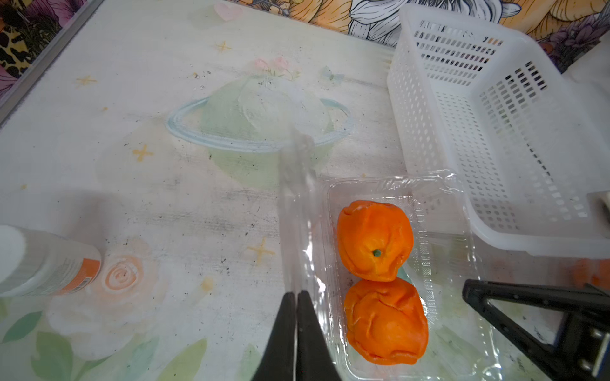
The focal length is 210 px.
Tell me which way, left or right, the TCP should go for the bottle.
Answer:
Left.
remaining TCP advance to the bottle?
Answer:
4.6 cm.
